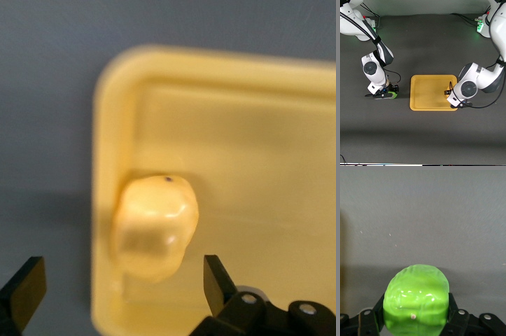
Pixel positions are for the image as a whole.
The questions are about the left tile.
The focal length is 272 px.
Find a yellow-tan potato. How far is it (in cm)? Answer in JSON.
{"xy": [157, 226], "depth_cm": 19.3}
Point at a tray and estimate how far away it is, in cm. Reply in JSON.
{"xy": [266, 141], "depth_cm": 21.5}
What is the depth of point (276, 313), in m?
0.103
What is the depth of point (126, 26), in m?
0.190
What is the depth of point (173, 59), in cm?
17.4
